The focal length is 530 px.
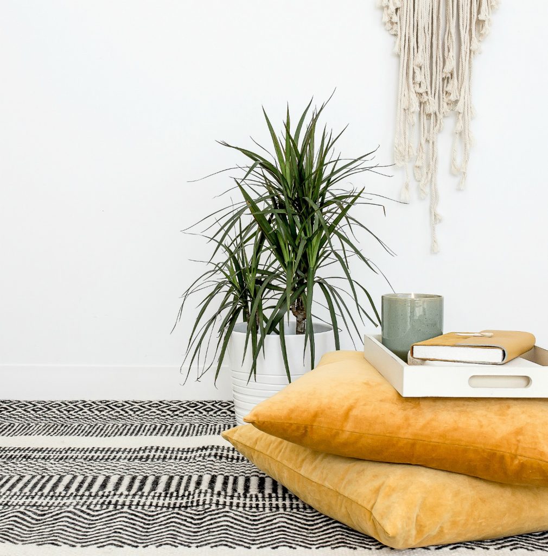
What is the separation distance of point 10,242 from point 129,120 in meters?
0.57

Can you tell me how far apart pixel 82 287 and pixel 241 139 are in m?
0.72

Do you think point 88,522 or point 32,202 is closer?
point 88,522

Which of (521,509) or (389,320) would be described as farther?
(389,320)

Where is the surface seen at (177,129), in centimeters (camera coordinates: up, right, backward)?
(48, -31, -172)

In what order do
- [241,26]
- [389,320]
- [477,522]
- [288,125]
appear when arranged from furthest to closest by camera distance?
1. [241,26]
2. [288,125]
3. [389,320]
4. [477,522]

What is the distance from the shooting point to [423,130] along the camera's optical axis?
5.46 ft

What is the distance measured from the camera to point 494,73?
5.45 feet

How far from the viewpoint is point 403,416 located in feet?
2.71

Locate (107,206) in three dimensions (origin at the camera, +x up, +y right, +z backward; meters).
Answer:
(0.23, -0.55, -1.73)

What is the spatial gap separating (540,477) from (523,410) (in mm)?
100

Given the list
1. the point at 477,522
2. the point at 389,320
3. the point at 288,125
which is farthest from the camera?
the point at 288,125

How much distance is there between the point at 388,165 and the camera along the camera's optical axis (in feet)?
5.47

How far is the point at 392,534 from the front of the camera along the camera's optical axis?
729 millimetres

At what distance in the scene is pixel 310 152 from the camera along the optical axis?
133 cm

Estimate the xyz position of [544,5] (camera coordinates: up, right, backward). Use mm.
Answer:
(851, 846, -1646)

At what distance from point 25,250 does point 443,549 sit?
60.4 inches

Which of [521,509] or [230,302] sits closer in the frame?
[521,509]

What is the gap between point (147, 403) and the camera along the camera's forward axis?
169 cm

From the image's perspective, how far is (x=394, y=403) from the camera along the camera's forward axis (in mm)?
841

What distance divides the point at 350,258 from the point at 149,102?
0.83 m

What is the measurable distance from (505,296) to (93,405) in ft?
4.48

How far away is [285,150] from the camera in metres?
1.33
